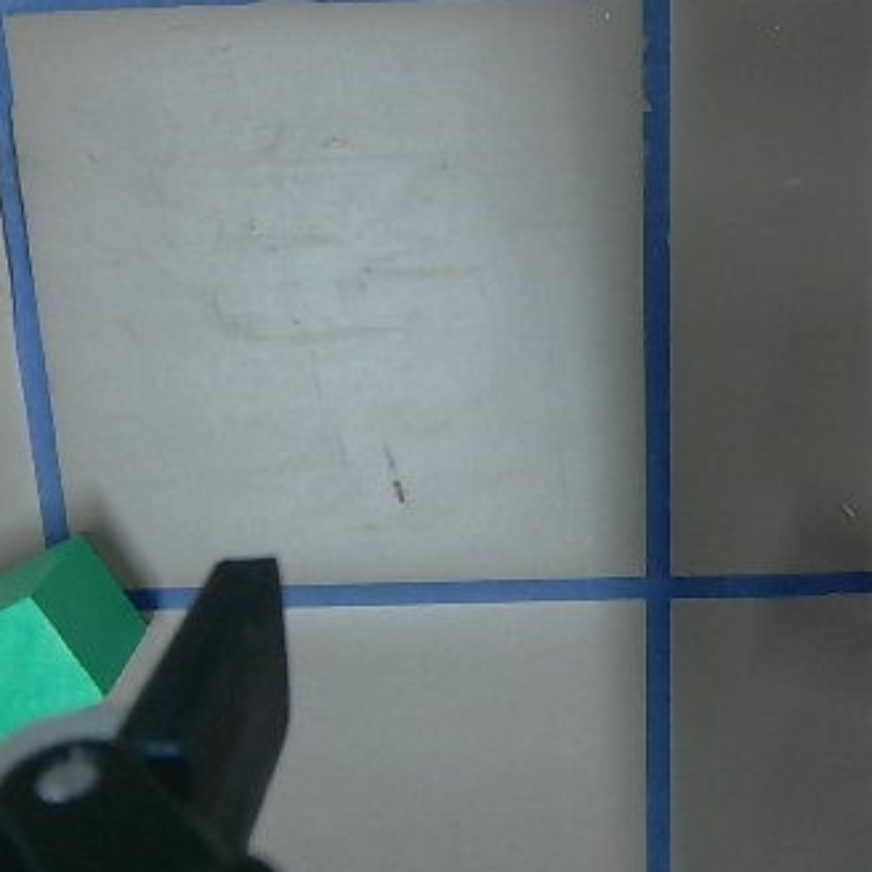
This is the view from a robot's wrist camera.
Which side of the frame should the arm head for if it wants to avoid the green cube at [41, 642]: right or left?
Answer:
Right.
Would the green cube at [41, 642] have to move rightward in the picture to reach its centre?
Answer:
Yes.
